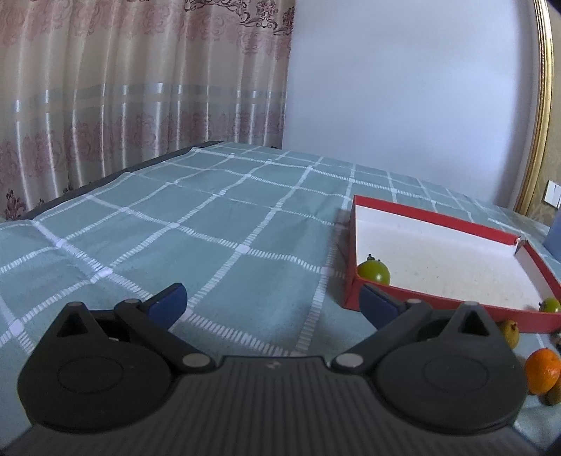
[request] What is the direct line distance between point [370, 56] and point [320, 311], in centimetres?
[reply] 118.7
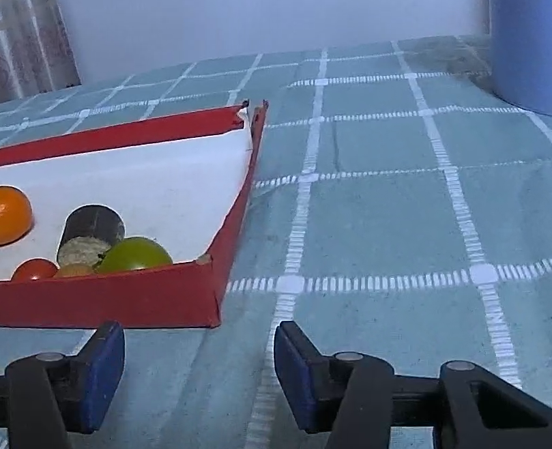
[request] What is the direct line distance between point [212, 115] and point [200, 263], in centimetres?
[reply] 18.7
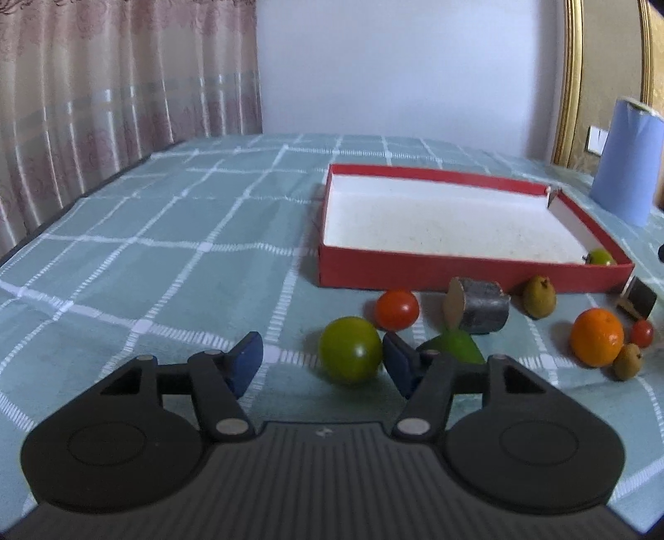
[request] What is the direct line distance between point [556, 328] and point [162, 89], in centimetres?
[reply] 106.4
